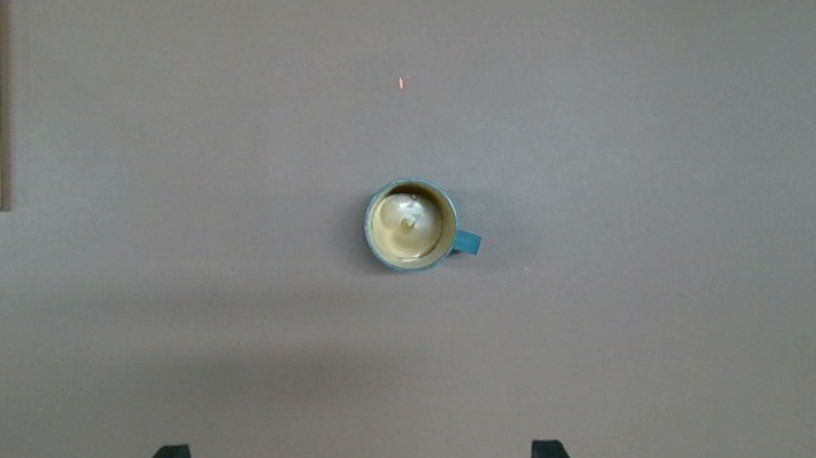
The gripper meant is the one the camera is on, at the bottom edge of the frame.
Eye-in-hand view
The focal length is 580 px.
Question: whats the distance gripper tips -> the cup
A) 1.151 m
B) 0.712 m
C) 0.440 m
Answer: C)

